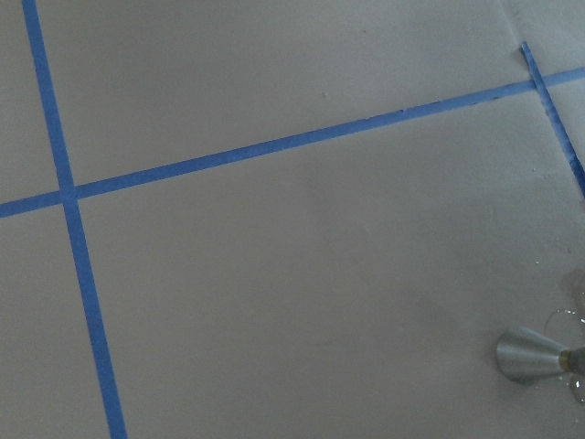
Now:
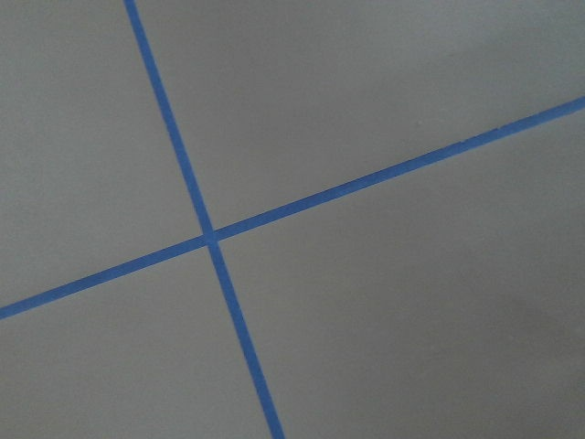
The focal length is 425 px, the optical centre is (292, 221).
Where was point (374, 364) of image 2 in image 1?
[253, 355]
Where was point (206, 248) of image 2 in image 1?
[61, 205]
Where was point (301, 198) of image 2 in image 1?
[186, 160]
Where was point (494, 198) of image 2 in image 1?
[395, 180]
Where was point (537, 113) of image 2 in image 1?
[442, 100]
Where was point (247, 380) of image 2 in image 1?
[93, 372]
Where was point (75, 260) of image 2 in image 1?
out of view
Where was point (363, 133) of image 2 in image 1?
[264, 96]
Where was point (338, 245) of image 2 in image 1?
[224, 216]
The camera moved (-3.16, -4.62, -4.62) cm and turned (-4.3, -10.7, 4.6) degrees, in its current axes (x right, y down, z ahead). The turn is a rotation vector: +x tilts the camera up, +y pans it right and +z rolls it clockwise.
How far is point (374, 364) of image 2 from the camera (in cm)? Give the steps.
In image 1: (253, 355)
Lens distortion: small
Corrected for the turn = (253, 355) rotated by (4.3, 10.7, -4.6) degrees = (342, 320)
Disparity in y = 320 - 364 = -44 px
Pixels from centre = 320 - 221 = 99 px
Depth = (focal length * move down - pixels from centre * move ahead) / disparity = (425 * (-4.62) - 99 * (-4.62)) / (-44) = (-1963.5 - (-457.38)) / (-44) = -1506.12 / (-44) = 34.2 cm
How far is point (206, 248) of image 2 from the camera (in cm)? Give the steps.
In image 1: (61, 205)
Lens distortion: small
Corrected for the turn = (61, 205) rotated by (4.3, 10.7, -4.6) degrees = (153, 190)
Disparity in y = 190 - 248 = -58 px
Pixels from centre = 190 - 221 = -31 px
Depth = (focal length * move down - pixels from centre * move ahead) / disparity = (425 * (-4.62) - (-31) * (-4.62)) / (-58) = (-1963.5 - 143.22) / (-58) = -2106.72 / (-58) = 36.3 cm
